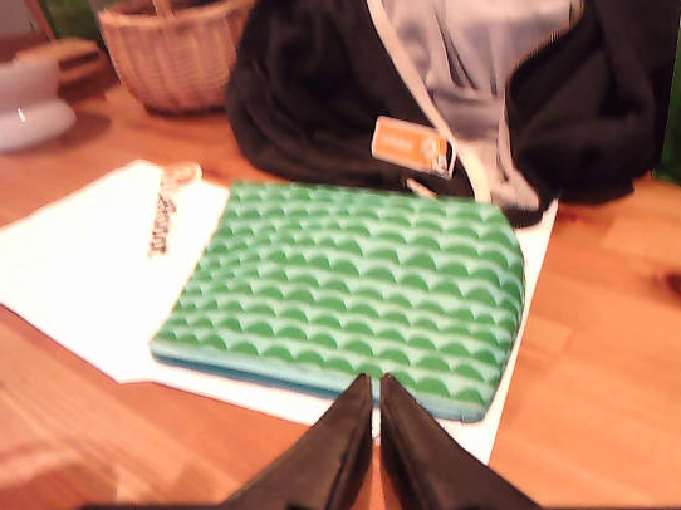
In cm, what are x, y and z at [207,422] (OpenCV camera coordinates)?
(-7.4, 9.4, 31.9)

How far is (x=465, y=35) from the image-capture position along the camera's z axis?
1.677ft

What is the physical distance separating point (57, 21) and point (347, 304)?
891 millimetres

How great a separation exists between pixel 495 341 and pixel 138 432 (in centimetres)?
20.4

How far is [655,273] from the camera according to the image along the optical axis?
0.372m

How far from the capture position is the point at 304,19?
608mm

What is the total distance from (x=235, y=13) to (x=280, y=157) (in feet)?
0.745

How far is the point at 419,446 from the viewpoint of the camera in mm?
93

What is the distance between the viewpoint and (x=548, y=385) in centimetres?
30.7

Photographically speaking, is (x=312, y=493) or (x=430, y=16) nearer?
(x=312, y=493)

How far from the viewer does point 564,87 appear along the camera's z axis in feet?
1.517

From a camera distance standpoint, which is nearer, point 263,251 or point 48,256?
point 263,251

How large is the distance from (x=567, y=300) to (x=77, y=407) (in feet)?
1.009

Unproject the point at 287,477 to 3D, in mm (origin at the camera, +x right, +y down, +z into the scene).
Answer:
(-8, 33, 85)

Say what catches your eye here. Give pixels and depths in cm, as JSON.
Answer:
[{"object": "orange tag", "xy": [414, 142], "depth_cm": 53.8}]

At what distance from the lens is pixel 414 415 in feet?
0.346

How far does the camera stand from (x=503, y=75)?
501mm
